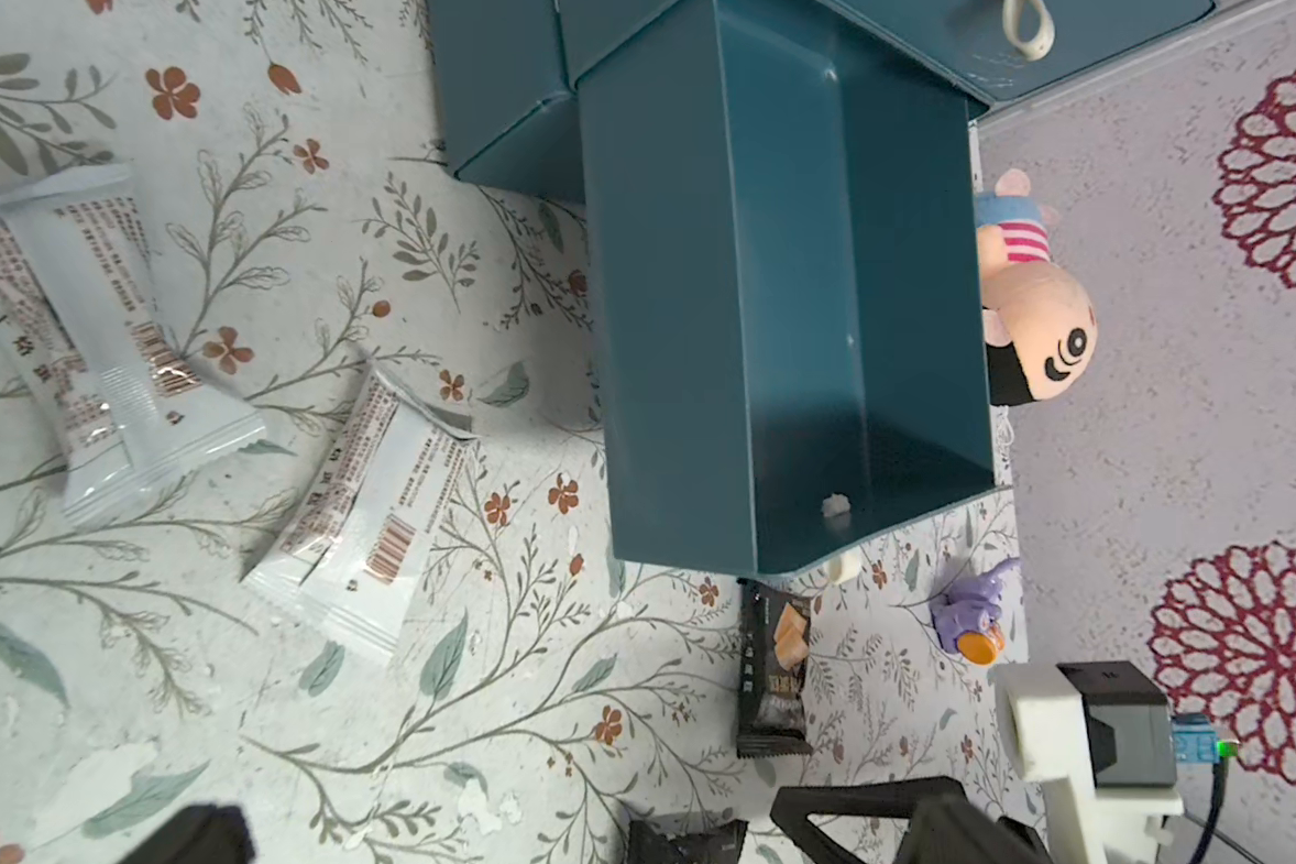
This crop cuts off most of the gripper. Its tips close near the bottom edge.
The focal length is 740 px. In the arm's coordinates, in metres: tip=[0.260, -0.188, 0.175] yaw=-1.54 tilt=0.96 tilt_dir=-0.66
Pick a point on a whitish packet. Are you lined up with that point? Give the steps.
Whitish packet: at (343, 560)
Where the gripper would land, going straight down: (211, 703)
Gap right in the picture ≈ 0.030 m
Gap up in the picture ≈ 0.039 m
Picture right, in the arm's axes = (cos(yaw), sin(yaw)) = (cos(-1.54), sin(-1.54)) = (0.031, -1.000)
Picture up, in the arm's axes = (-sin(yaw), cos(yaw)) = (1.000, 0.031)
Move = gap right * picture right + gap up * picture up = 0.030 * (0.031, -1.000) + 0.039 * (1.000, 0.031) = (0.040, -0.029) m
New position = tip + move = (0.260, -0.188) + (0.040, -0.029) = (0.300, -0.217) m
Length of the move = sqrt(0.040^2 + (-0.029)^2) = 0.049 m
Lined up (within 0.02 m)? 0.049 >= 0.02, so no
